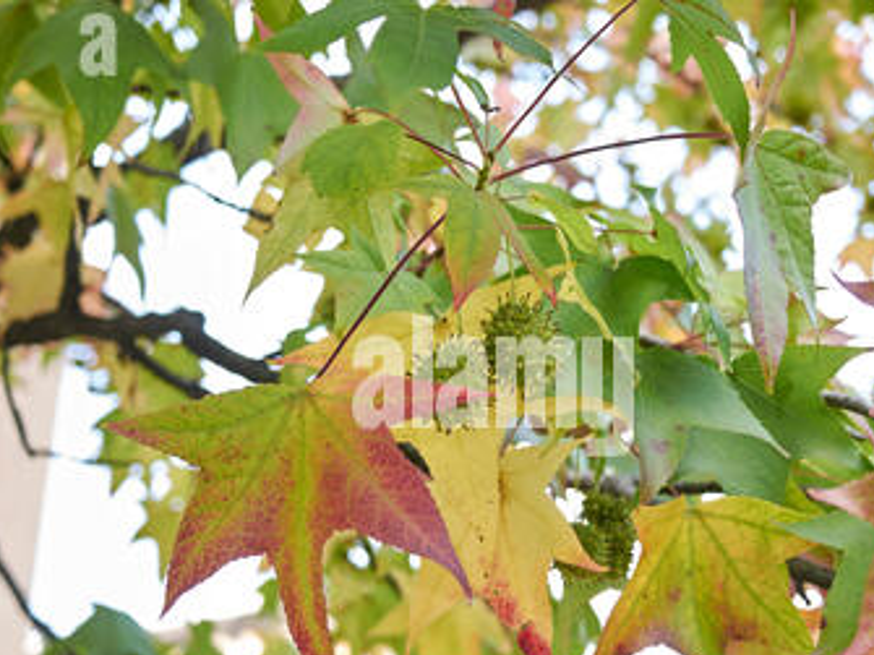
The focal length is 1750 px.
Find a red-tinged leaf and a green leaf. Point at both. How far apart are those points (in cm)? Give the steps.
Red-tinged leaf: at (290, 497), depth: about 66.2 cm
Green leaf: at (781, 230), depth: about 66.7 cm
Gap in the image plane: about 21.3 cm
Depth gap = 66.7 - 66.2 = 0.5 cm
Total distance = sqrt(gap in the image plane^2 + depth gap^2) = sqrt(21.3^2 + 0.5^2) = 21.3 cm
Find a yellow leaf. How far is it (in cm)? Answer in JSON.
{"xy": [504, 525], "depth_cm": 70.9}
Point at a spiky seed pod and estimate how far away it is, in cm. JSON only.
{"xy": [517, 324], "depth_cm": 69.0}
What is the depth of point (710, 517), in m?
0.693
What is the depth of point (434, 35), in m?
0.646
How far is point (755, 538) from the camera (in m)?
0.693
